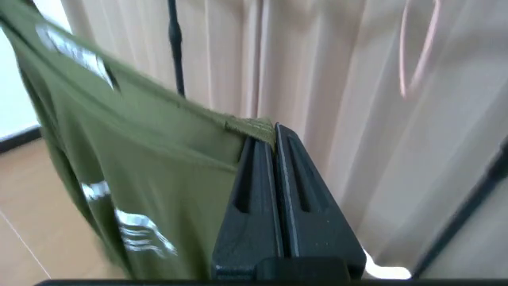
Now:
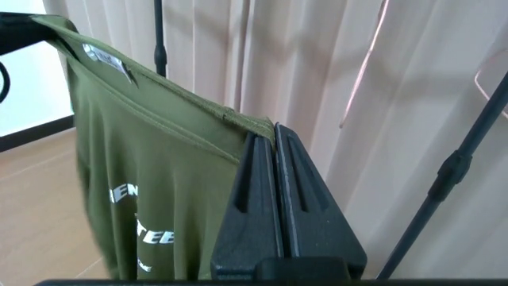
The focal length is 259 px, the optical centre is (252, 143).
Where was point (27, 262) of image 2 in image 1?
[61, 245]
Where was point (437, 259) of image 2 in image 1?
[481, 241]
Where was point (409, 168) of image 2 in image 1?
[452, 142]
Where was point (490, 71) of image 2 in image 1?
out of view
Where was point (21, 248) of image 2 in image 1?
[54, 232]
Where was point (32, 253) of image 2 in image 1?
[65, 237]
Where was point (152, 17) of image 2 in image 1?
out of view
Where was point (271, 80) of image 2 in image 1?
[293, 52]
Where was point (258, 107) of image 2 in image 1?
[279, 83]
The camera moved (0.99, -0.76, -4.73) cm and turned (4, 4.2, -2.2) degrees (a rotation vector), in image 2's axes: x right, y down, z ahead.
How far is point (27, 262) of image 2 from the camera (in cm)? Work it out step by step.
Match in image 1: (61, 245)
Lens distortion: small
With the camera's turn undone = (61, 245) rotated by (-4, -4.2, 2.2) degrees = (19, 265)
Shift in x = 19 - 27 = -8 px, too small to triangulate
Estimated depth ≈ 101.7 cm
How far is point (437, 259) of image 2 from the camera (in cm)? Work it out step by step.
Match in image 1: (481, 241)
Lens distortion: small
With the camera's turn undone = (481, 241) rotated by (-4, -4.2, 2.2) degrees = (451, 264)
Shift in x = 451 - 437 = 14 px
Pixels from centre = 451 - 252 = 199 px
Depth = (focal length · move right - pixels from centre · move ahead) / shift = (259 · 0.99 - 199 · (-4.73)) / 14 = (256.41 - (-941.27)) / 14 = 1197.68 / 14 = 85.5 cm
